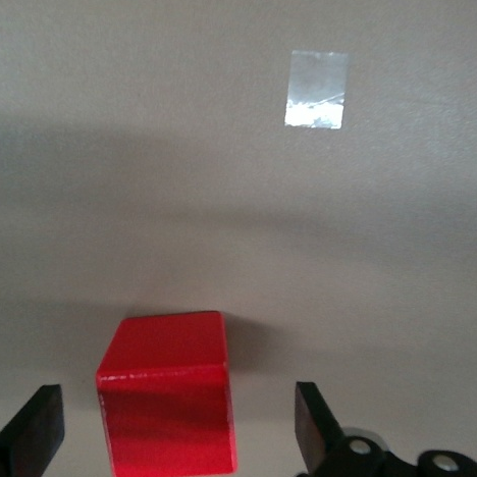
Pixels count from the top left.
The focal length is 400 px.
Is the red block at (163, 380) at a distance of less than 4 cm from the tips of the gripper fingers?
Yes.
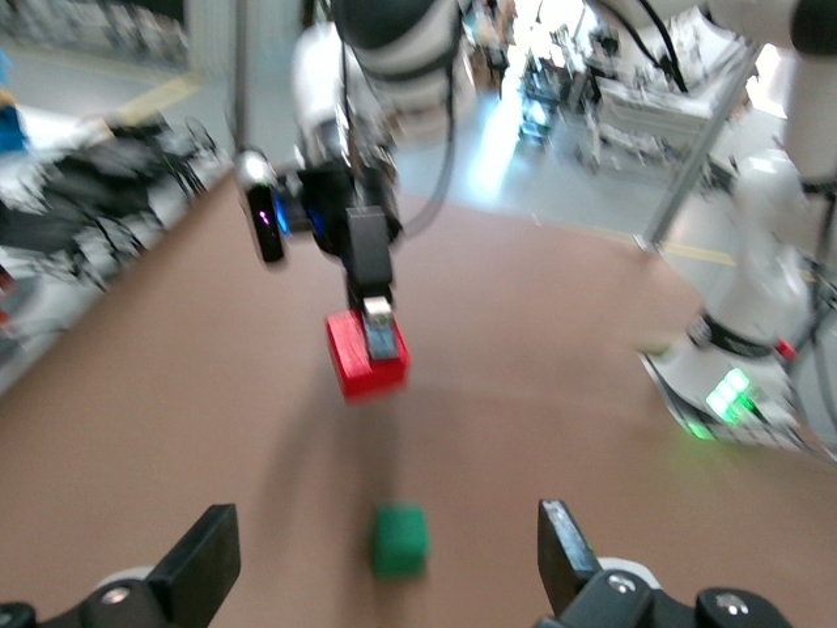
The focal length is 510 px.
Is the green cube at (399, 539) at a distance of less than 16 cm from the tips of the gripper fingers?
No.
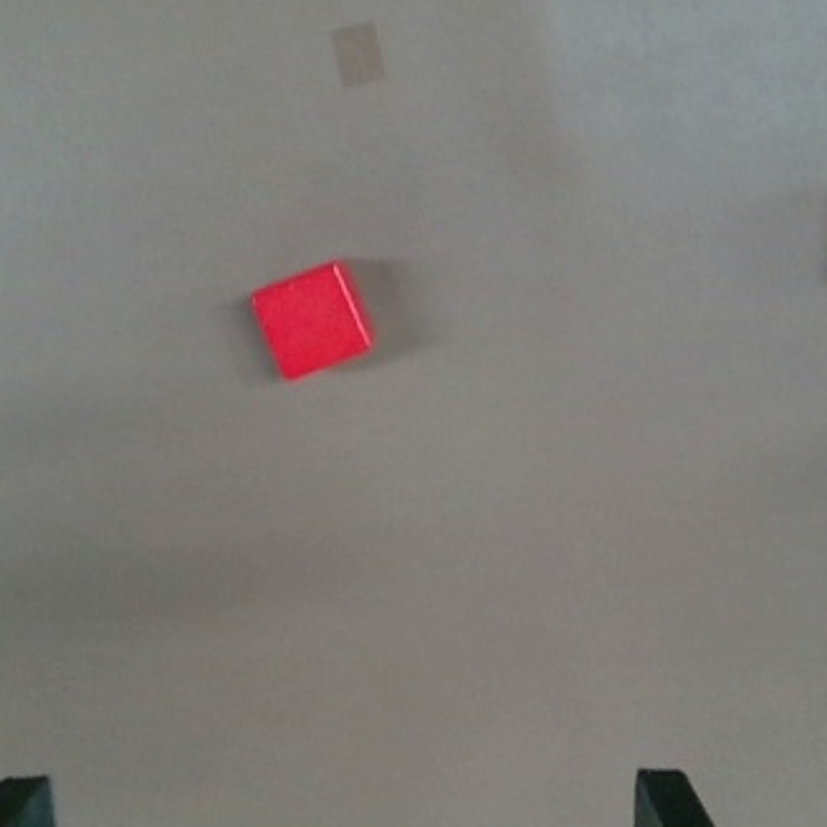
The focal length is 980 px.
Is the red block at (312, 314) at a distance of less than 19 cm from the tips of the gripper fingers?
No.
